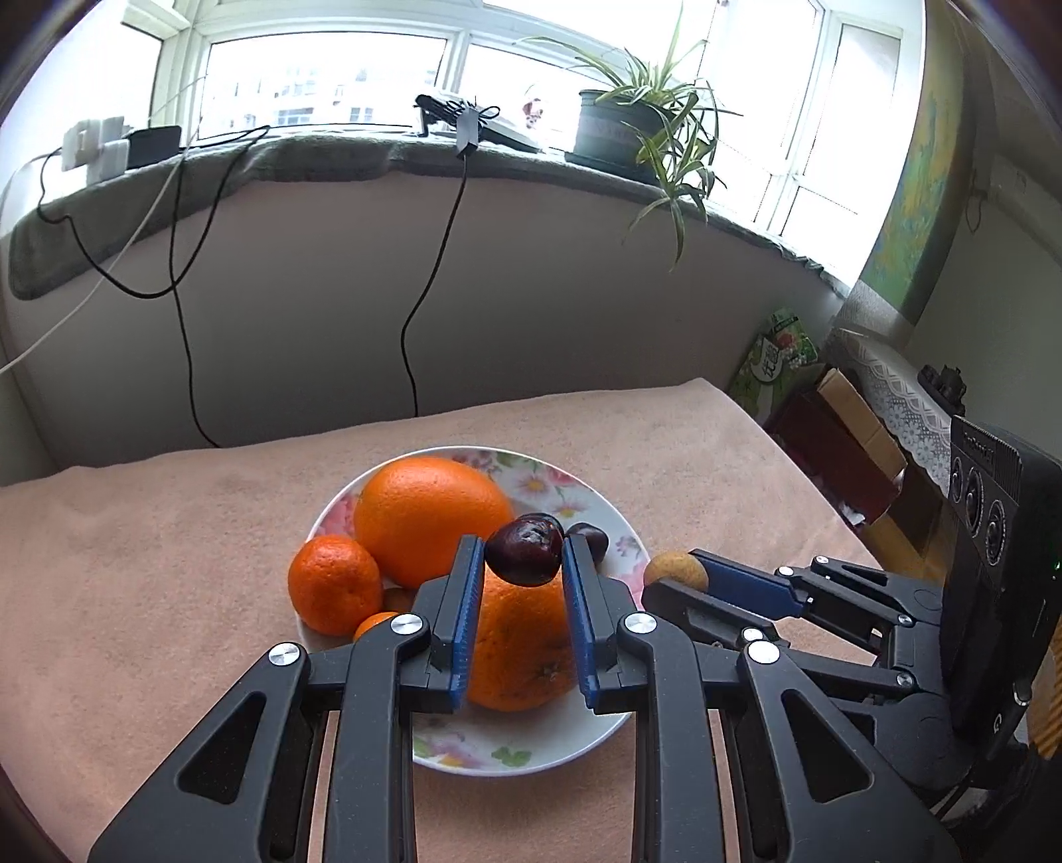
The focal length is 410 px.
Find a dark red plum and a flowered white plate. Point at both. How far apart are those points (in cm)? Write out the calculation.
Dark red plum: pixel (524, 551), depth ≈ 11.4 cm
Flowered white plate: pixel (601, 518), depth ≈ 23.0 cm
Difference across the image ≈ 4.7 cm
Depth difference = 23.0 − 11.4 = 11.6 cm
Distance = √(difference across the image² + depth difference²) = √(4.7² + 11.6²) = 12.5 cm
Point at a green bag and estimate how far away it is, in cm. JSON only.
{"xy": [776, 351], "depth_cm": 69.1}
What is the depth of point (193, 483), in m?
0.204
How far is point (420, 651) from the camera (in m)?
0.075
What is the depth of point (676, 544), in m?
0.264
